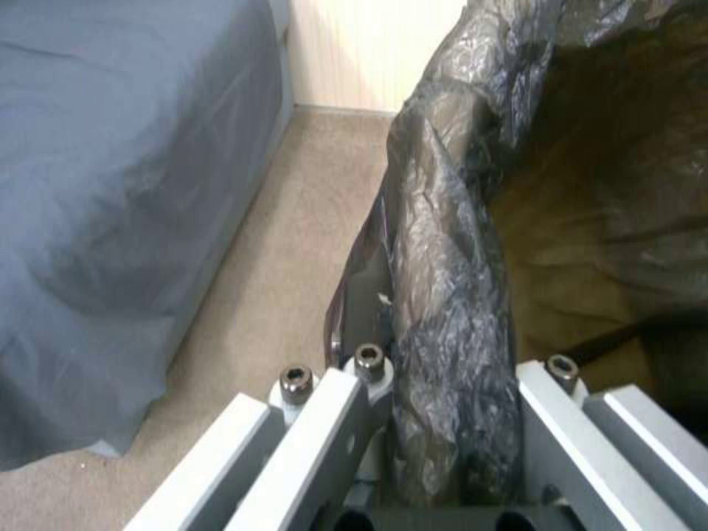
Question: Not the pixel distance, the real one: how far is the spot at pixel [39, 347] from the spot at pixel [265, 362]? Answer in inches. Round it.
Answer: Close to 12 in.

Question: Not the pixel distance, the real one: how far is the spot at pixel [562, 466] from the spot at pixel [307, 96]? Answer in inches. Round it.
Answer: Close to 39 in.

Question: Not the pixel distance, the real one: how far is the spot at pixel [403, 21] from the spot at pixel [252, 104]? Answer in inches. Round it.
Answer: Close to 15 in.

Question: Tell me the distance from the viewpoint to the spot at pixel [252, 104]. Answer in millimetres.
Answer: Estimated at 673 mm.

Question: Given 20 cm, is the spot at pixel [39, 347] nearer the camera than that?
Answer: no

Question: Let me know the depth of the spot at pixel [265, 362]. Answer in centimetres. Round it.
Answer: It's about 60 cm away.

